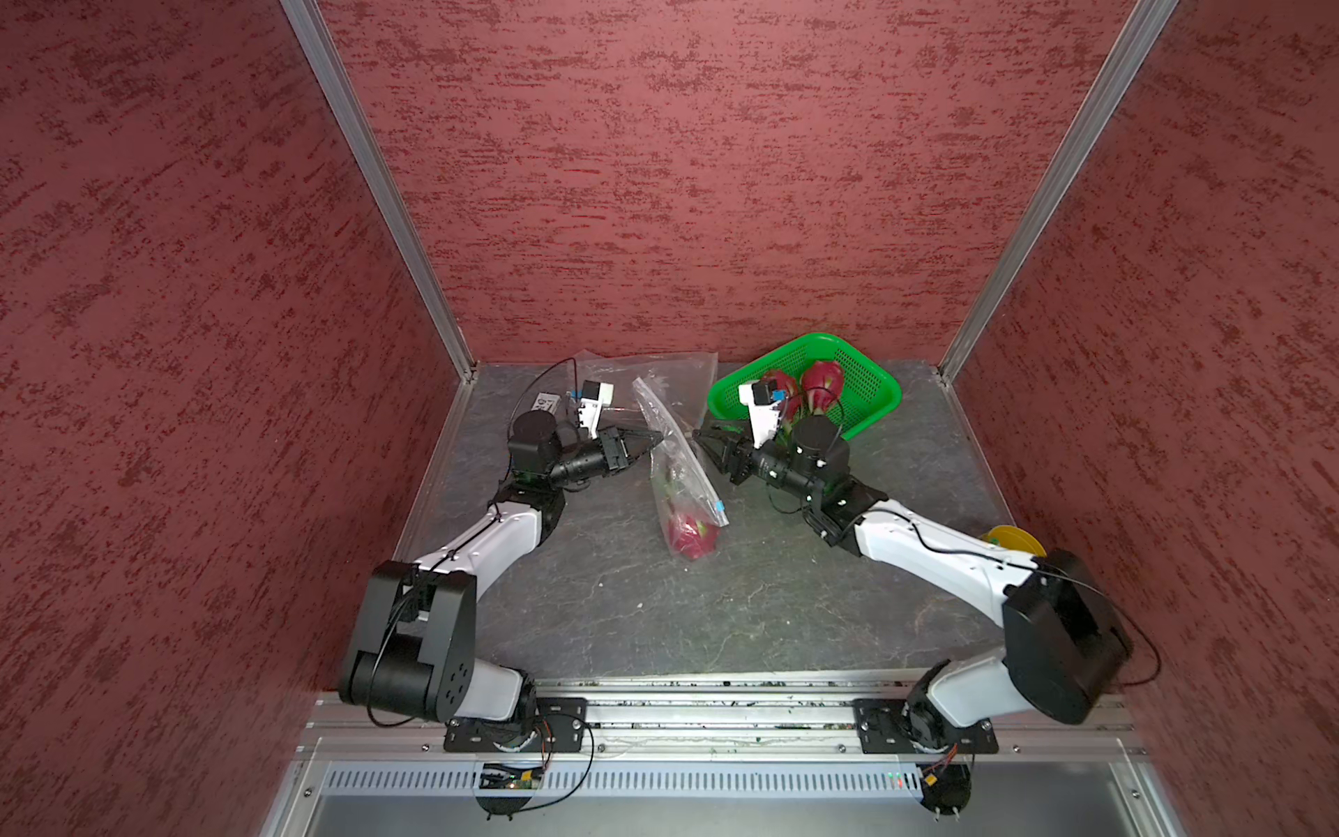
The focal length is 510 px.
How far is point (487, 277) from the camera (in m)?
1.073
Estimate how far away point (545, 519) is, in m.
0.665
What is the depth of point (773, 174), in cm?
89.5
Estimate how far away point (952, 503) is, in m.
1.015
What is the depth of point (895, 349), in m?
1.217
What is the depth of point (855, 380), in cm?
115.6
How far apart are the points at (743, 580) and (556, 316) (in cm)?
70.3
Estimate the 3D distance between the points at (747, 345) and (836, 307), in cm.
22.0
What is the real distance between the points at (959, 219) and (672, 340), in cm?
63.8
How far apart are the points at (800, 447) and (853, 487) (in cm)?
10.4
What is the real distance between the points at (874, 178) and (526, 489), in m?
0.792
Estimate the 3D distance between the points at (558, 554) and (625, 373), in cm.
46.6
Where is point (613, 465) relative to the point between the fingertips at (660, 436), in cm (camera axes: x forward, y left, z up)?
-7.2, 6.4, -3.8
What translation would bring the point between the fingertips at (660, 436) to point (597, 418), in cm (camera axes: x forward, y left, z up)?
-3.7, 9.3, 3.0
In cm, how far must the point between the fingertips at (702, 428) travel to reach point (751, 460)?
10.7
